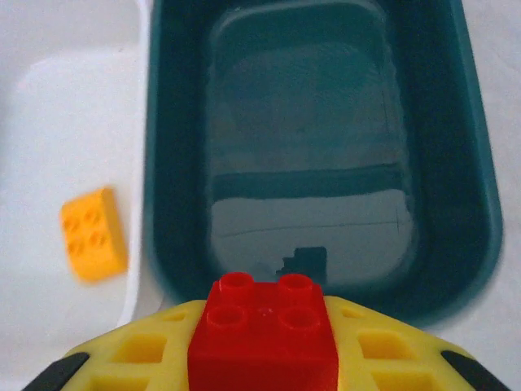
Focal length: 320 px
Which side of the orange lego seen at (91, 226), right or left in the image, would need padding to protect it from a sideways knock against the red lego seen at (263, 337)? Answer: Right
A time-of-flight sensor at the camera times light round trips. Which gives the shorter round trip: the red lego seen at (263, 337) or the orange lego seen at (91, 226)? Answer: The red lego
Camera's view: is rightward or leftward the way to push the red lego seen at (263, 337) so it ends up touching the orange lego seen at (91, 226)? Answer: Leftward
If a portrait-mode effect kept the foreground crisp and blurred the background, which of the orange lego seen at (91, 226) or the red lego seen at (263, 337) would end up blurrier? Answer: The orange lego
